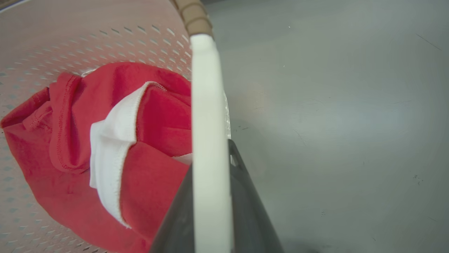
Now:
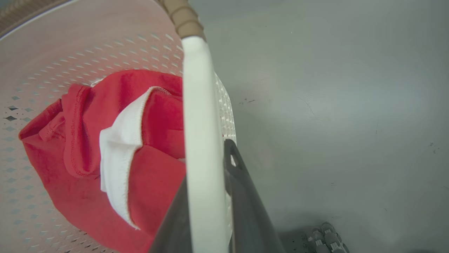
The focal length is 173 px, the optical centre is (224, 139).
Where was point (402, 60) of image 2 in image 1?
[384, 98]
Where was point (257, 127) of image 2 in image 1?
[249, 154]
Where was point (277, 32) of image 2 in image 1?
[270, 67]
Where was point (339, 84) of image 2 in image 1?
[327, 117]
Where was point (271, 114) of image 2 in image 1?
[263, 142]
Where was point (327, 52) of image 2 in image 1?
[316, 87]
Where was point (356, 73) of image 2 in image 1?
[342, 108]
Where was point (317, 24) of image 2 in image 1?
[306, 62]
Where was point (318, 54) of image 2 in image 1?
[307, 89]
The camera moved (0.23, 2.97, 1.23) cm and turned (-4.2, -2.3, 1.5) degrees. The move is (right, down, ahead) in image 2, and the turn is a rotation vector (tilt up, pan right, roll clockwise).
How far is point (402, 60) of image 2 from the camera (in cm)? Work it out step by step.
Match in image 1: (384, 98)
Lens distortion: too large to triangulate
Estimated depth ≈ 28.7 cm
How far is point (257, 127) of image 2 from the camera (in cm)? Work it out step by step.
Match in image 1: (249, 154)
Lens distortion: small
Corrected for the turn = (249, 154) rotated by (4.2, 2.3, -1.5) degrees = (256, 141)
Parallax in y = 141 - 127 = 14 px
Pixels from centre = 141 - 139 = 2 px
Depth = (focal length * move down - pixels from centre * move ahead) / parallax = (173 * 2.97 - 2 * 1.23) / 14 = (513.81 - 2.46) / 14 = 511.35 / 14 = 36.5 cm
